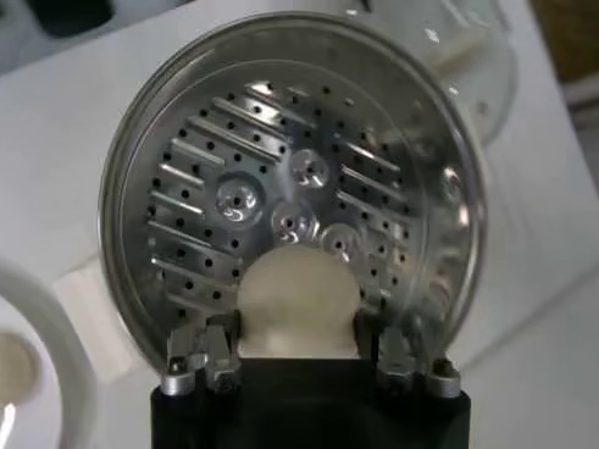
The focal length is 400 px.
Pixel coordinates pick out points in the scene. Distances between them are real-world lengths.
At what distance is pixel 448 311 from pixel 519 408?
0.285 m

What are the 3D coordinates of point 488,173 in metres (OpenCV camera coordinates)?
(0.270, -0.073, 0.586)

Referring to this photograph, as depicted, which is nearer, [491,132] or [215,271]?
[215,271]

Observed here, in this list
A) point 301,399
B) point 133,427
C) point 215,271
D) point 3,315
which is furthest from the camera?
point 133,427

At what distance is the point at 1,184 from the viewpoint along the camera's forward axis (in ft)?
1.296

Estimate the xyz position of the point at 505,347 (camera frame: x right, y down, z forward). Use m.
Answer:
(0.306, 0.182, 0.608)

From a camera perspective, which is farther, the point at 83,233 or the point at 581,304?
the point at 581,304

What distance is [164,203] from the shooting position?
307 millimetres

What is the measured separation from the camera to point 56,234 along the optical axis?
0.413m

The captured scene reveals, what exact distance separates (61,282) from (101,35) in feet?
0.897

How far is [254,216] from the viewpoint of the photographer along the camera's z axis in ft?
1.082

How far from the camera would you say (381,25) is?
0.527 m

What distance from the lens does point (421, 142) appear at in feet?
1.124

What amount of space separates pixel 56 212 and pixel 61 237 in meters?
0.027

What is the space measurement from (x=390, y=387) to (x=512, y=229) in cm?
53.7

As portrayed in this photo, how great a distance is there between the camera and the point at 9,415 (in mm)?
400

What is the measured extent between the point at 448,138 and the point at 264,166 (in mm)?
150

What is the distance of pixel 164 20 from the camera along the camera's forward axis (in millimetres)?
447

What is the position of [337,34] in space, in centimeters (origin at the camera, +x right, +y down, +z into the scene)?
(2.8, -14.0, 29.7)

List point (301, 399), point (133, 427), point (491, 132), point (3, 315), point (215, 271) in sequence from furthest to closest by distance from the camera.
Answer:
point (491, 132), point (133, 427), point (3, 315), point (215, 271), point (301, 399)

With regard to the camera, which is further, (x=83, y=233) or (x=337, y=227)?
(x=83, y=233)

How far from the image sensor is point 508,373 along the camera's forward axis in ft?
1.870

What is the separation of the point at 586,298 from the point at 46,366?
0.765 metres
